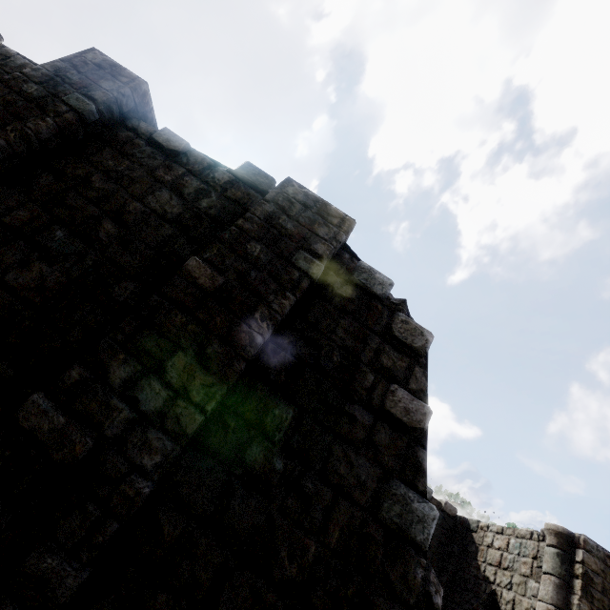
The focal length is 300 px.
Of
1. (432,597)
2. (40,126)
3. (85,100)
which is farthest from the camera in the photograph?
(85,100)

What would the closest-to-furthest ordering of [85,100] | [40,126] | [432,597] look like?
[432,597]
[40,126]
[85,100]

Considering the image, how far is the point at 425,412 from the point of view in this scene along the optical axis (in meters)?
3.75

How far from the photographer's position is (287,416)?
346cm

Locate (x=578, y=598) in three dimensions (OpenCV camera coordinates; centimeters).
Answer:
(634, 681, 709)

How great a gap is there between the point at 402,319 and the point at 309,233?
5.92 feet

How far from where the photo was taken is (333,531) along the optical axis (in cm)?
305

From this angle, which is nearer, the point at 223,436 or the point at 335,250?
the point at 223,436

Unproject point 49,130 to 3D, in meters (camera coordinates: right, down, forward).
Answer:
(-3.61, -2.47, 4.30)

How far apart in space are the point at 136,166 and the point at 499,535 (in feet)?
47.3

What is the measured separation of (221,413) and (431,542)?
491 inches

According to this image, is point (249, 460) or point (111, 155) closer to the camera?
point (249, 460)

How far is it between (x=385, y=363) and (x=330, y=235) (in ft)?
6.27

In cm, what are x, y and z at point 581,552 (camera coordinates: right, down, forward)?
(683, 610, 752)

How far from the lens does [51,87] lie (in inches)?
182

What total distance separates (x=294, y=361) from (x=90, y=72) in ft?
18.8

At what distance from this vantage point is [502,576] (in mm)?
9227

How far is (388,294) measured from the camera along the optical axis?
4.55 metres

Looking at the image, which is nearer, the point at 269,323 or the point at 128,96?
the point at 269,323

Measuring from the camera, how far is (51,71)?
4.80 m

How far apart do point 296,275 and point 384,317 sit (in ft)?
4.69

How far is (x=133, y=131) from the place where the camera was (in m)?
5.09

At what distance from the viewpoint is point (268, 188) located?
16.6 ft
